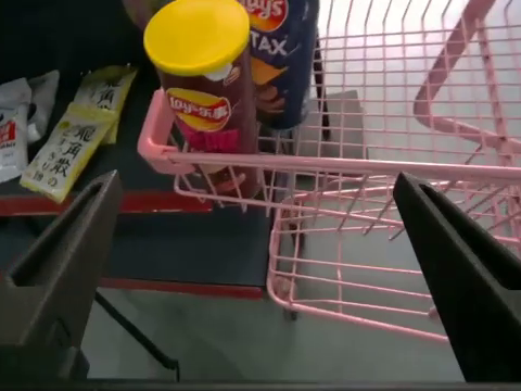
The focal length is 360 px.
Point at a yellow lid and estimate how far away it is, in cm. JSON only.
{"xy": [198, 28], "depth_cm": 22.7}
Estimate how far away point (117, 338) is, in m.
1.01
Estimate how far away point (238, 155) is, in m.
0.28
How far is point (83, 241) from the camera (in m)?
0.09
